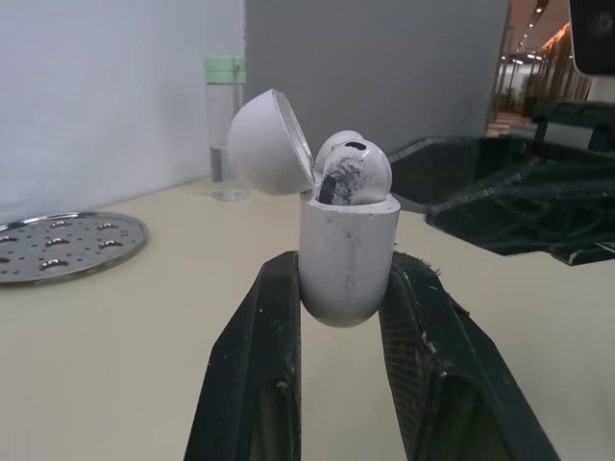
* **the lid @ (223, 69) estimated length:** 71 mm
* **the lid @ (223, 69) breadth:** 45 mm
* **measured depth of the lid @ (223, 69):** 658 mm
